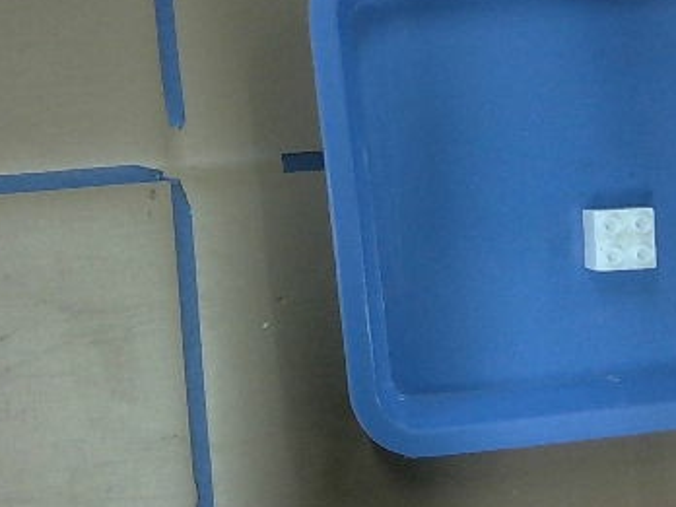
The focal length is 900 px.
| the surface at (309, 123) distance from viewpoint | 0.492 m. |
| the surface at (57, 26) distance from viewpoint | 0.481 m. |
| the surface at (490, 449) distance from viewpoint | 0.477 m. |
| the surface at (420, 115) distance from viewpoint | 0.486 m. |
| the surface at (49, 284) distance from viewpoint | 0.494 m. |
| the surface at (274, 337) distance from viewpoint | 0.502 m. |
